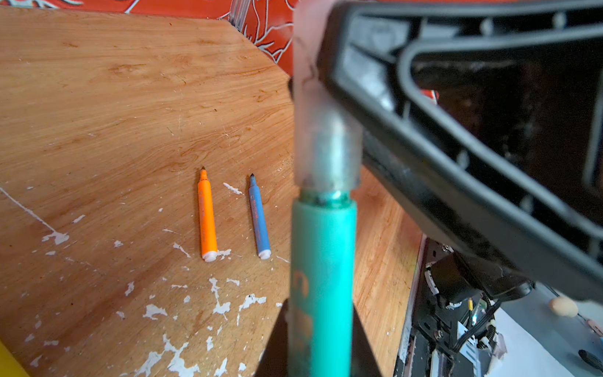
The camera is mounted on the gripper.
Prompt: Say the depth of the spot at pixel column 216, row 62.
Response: 0.527 meters.

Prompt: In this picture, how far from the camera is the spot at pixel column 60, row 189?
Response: 0.260 meters.

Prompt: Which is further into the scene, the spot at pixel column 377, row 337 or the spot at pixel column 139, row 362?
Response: The spot at pixel column 377, row 337.

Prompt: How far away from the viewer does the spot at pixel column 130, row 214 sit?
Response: 0.276 meters.

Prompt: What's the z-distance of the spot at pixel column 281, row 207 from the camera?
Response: 0.374 meters.

